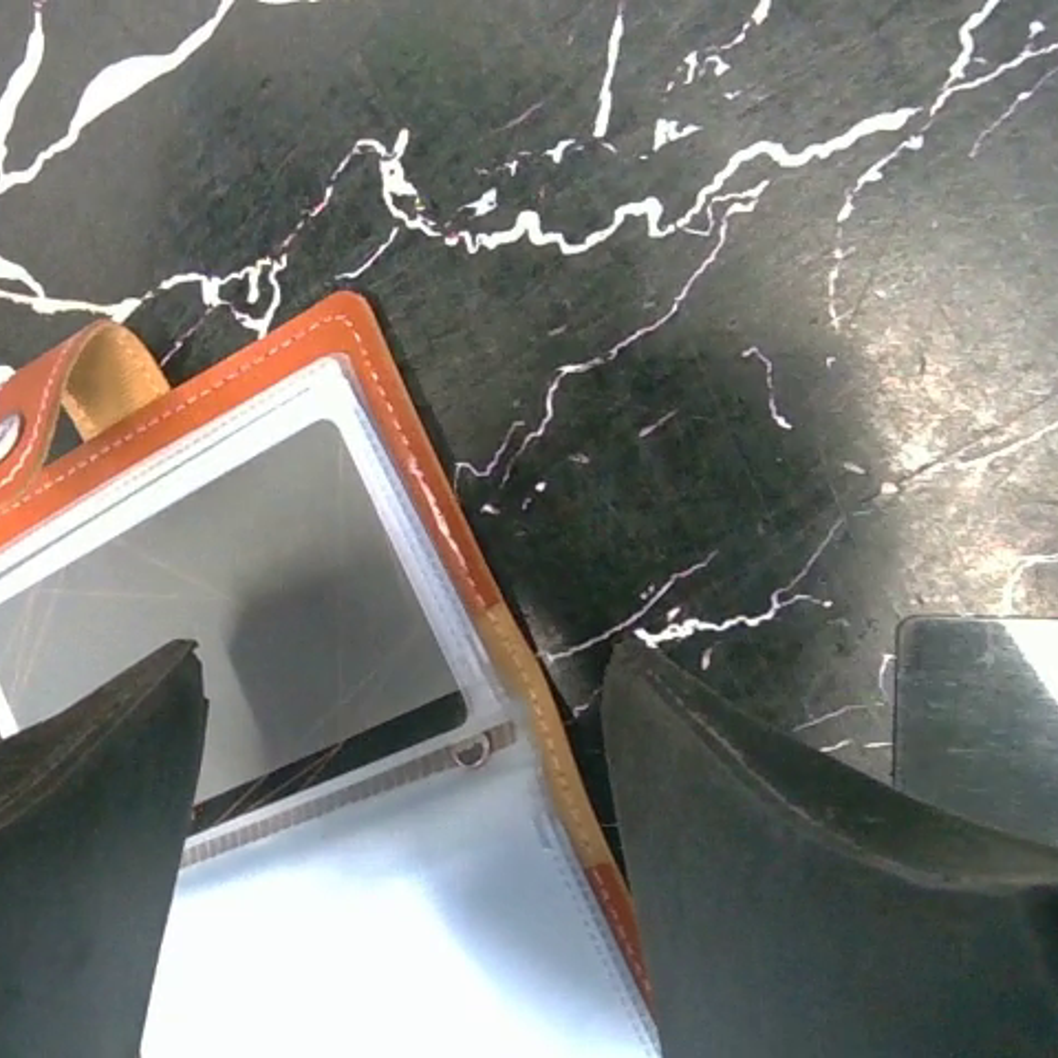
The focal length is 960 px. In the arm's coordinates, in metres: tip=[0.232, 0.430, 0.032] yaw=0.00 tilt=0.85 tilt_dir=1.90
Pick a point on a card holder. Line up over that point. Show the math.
Card holder: at (245, 523)
Where the gripper would land: (414, 653)
Offset right in the picture ≈ -0.029 m
Offset up in the picture ≈ 0.021 m
Picture right, in the arm's axes = (cos(yaw), sin(yaw)) = (cos(0.00), sin(0.00)) = (1.000, 0.000)
Picture up, in the arm's axes = (-sin(yaw), cos(yaw)) = (0.000, 1.000)
Move = offset right * picture right + offset up * picture up = -0.029 * (1.000, 0.000) + 0.021 * (0.000, 1.000) = (-0.029, 0.021) m
Goal = tip + move = (0.232, 0.430) + (-0.029, 0.021) = (0.203, 0.451) m
Length of the move = sqrt((-0.029)^2 + 0.021^2) = 0.036 m
Lined up already (within 0.02 m)? 0.036 >= 0.02, so no
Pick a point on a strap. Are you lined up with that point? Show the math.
Strap: at (98, 373)
Where the gripper would land: (414, 653)
Offset right in the picture ≈ -0.059 m
Offset up in the picture ≈ 0.047 m
Picture right, in the arm's axes = (cos(yaw), sin(yaw)) = (cos(0.00), sin(0.00)) = (1.000, 0.000)
Picture up, in the arm's axes = (-sin(yaw), cos(yaw)) = (0.000, 1.000)
Move = offset right * picture right + offset up * picture up = -0.059 * (1.000, 0.000) + 0.047 * (0.000, 1.000) = (-0.059, 0.047) m
Goal = tip + move = (0.232, 0.430) + (-0.059, 0.047) = (0.173, 0.477) m
Length of the move = sqrt((-0.059)^2 + 0.047^2) = 0.075 m
Lined up (within 0.02 m)? 0.075 >= 0.02, so no
